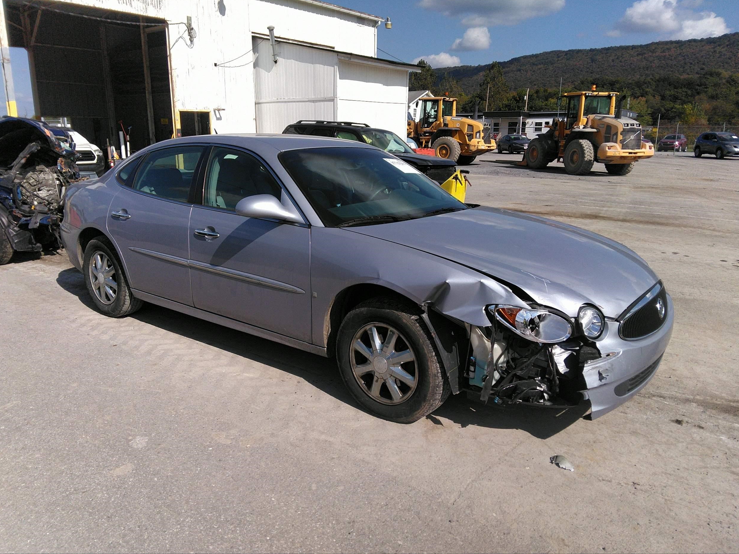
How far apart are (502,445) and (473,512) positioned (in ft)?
2.06

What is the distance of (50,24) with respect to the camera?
2304cm

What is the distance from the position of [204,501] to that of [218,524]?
192 millimetres

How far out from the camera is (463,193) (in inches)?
384

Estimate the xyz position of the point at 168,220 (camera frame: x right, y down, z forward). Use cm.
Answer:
(-156, -44, 431)

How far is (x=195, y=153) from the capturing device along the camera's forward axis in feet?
14.4

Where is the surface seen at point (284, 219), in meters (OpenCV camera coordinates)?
(-0.55, -0.37, 3.57)

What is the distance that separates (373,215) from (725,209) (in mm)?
12277

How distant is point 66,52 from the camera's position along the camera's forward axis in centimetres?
2430

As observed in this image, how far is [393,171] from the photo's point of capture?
14.6ft

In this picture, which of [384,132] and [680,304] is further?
[384,132]

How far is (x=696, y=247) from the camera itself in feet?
27.7

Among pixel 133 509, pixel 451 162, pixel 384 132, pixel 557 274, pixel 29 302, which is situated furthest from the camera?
pixel 384 132

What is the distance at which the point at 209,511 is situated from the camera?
2579 millimetres

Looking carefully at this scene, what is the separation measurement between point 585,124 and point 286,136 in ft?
67.8

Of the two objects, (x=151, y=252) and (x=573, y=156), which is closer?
(x=151, y=252)

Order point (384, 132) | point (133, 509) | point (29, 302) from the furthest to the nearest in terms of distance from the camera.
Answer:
point (384, 132)
point (29, 302)
point (133, 509)

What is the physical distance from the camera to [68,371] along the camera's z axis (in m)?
4.05

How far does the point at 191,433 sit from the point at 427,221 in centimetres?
199

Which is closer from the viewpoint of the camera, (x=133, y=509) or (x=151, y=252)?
(x=133, y=509)

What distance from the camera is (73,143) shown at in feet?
24.8

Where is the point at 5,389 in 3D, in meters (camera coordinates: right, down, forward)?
(-2.48, 0.76, 3.76)

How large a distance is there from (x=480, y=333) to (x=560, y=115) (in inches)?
1011
